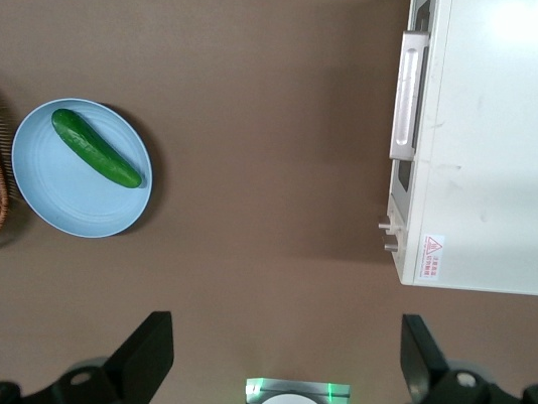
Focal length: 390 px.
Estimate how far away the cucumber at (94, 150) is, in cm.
58.1
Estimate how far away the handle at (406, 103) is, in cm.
40.5
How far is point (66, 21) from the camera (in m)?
0.580
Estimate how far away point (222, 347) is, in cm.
71.5
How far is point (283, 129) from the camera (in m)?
0.612
